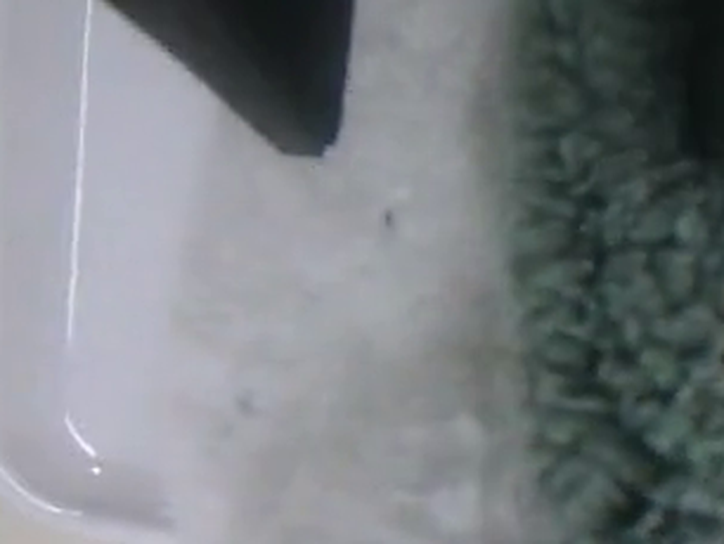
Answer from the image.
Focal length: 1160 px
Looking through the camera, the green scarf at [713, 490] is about 0.093 meters away.
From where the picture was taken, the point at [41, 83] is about 0.249 meters away.
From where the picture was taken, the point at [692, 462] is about 0.095 meters away.
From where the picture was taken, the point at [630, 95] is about 0.111 meters away.
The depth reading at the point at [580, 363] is 0.103 meters.
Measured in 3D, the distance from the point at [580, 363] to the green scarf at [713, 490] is 0.017 meters.
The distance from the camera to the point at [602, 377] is 0.100 meters.
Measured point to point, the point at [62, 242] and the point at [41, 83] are 0.037 meters apart.
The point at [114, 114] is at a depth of 0.252 meters.
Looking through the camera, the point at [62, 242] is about 0.269 meters away.
